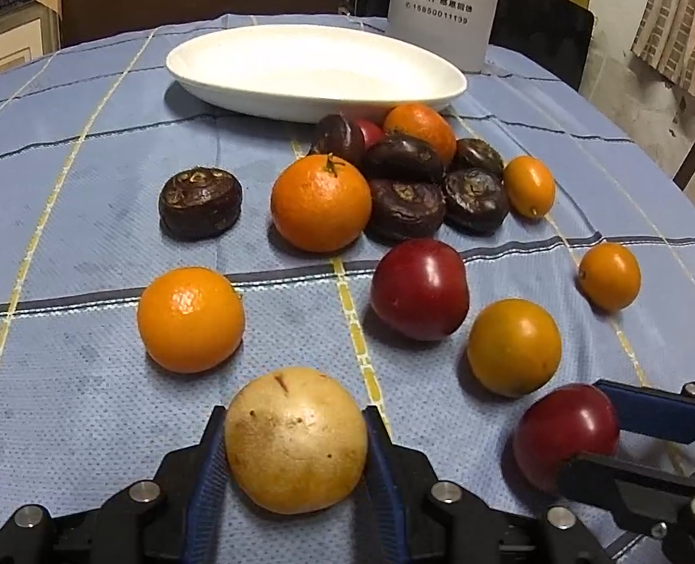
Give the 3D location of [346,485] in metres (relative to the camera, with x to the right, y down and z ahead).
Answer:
(0.001, 0.053, 0.094)

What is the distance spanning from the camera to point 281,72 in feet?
1.10

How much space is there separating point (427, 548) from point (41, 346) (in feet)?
0.52

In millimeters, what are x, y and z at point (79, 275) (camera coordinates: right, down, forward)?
(-123, -6, 154)

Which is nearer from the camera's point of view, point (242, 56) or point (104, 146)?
point (104, 146)

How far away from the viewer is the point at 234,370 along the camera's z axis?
0.14 meters

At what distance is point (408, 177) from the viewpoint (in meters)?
0.20

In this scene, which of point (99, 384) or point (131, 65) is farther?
point (131, 65)

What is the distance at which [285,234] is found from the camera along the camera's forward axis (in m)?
0.17

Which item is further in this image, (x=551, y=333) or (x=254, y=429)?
(x=551, y=333)

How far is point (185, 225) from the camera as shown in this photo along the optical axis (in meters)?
0.17

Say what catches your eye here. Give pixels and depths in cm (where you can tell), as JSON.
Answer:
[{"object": "white oval plate", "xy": [235, 85]}, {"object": "pale yellow fruit", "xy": [296, 463], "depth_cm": 8.9}]

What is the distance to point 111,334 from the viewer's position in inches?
5.38

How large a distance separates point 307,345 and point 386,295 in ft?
0.12

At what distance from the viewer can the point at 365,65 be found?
1.226 feet

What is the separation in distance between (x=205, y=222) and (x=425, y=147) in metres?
0.12

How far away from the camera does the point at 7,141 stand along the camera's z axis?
0.23 metres

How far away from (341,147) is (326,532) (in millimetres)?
170
